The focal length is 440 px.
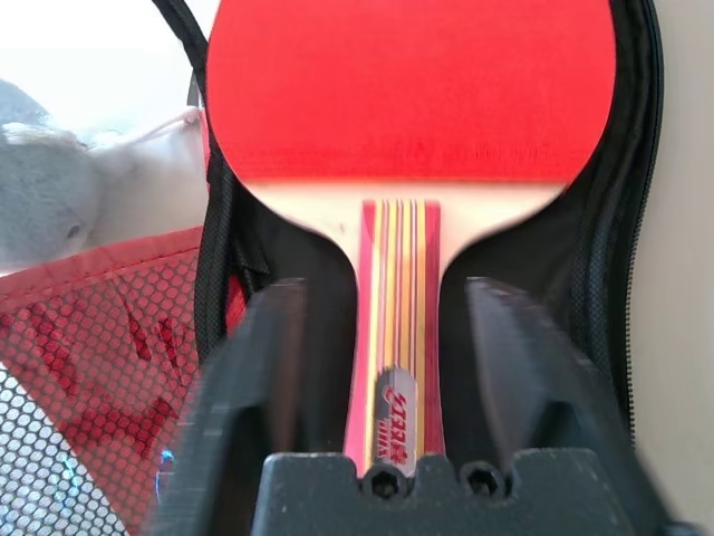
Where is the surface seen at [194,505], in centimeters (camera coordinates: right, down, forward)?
(-2.2, 3.4, 6.3)

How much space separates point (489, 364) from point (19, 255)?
174 millimetres

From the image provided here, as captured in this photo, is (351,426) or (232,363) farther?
(351,426)

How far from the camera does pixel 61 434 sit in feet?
0.517

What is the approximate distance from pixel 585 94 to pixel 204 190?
0.507ft

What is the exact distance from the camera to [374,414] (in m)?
0.131

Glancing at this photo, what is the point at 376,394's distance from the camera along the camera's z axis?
133mm

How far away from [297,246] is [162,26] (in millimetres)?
147

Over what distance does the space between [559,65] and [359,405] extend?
139 millimetres

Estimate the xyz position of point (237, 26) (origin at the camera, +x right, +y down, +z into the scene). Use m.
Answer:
(-0.049, -0.105, 0.187)

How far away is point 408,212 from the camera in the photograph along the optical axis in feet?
0.489

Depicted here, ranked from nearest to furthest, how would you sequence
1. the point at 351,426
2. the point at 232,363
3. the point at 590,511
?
the point at 590,511, the point at 232,363, the point at 351,426

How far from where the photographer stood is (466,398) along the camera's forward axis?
0.473 feet

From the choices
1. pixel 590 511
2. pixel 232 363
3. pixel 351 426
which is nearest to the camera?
pixel 590 511

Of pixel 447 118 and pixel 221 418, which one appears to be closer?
pixel 221 418

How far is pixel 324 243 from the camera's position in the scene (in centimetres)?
16.8

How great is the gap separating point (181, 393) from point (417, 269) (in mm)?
100

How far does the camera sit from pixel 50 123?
0.616 ft

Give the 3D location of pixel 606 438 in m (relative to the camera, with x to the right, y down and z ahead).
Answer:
(0.042, 0.028, 0.071)

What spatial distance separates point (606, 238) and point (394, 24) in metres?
0.114

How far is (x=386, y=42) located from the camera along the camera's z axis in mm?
172

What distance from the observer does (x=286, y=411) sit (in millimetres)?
90

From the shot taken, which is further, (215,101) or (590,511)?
(215,101)
